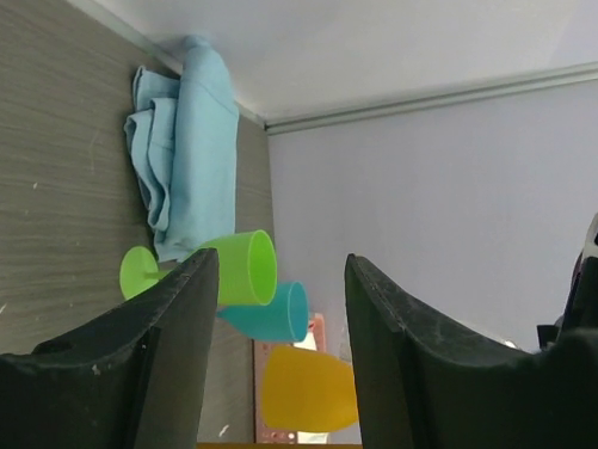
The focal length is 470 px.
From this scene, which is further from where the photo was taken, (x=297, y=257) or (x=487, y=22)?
(x=297, y=257)

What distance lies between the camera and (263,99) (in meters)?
0.96

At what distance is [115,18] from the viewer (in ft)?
1.90

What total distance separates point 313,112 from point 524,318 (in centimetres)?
61.3

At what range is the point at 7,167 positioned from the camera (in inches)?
16.09

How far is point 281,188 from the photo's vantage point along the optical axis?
3.600 feet

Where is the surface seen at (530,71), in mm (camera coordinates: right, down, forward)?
(458, -303, 918)

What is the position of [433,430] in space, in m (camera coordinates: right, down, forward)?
(0.018, 0.028, 0.064)

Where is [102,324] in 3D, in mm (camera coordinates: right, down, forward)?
(-36, 18, 86)

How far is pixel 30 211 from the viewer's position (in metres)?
0.43

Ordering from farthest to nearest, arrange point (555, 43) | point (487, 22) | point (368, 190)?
point (368, 190), point (555, 43), point (487, 22)

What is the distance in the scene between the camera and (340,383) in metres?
0.48

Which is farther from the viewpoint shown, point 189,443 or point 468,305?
point 468,305

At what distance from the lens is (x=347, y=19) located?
665mm

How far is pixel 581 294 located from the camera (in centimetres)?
41.0

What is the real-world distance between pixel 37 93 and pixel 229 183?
0.32 meters

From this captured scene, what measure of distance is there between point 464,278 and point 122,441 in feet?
3.19

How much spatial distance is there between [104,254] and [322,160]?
64.4 cm

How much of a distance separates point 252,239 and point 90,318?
190 millimetres

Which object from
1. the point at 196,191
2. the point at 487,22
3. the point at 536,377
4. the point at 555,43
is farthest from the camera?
the point at 555,43

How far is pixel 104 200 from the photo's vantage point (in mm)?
526

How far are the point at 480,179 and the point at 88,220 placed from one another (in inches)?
30.23
